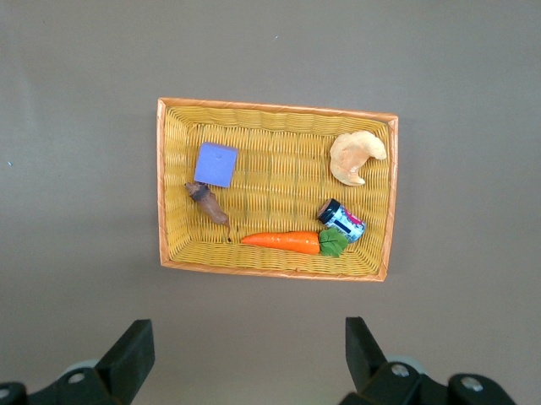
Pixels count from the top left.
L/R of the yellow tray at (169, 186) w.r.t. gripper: left
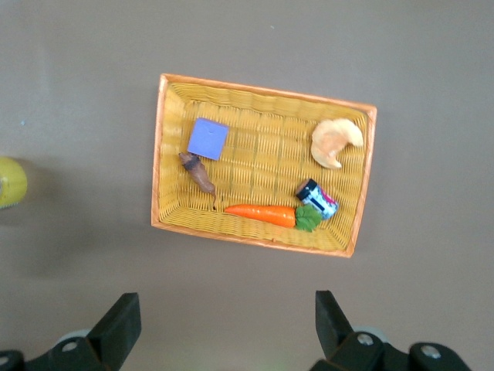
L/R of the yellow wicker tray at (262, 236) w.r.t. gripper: right
